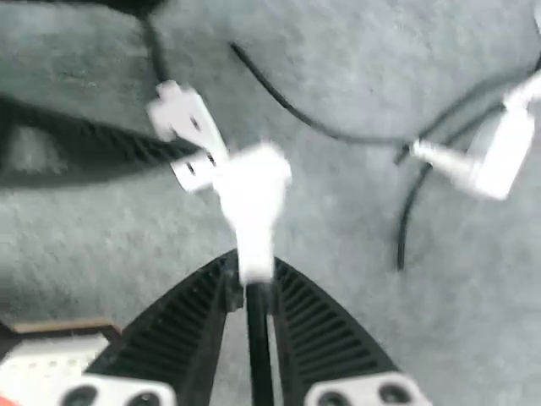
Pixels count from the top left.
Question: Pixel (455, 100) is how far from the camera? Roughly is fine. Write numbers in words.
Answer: Two hundred thirty-five millimetres

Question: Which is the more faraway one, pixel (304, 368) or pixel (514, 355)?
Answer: Pixel (514, 355)

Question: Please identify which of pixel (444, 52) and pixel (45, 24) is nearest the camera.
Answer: Pixel (45, 24)

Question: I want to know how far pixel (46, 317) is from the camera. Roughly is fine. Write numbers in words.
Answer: Two hundred thirty-six millimetres

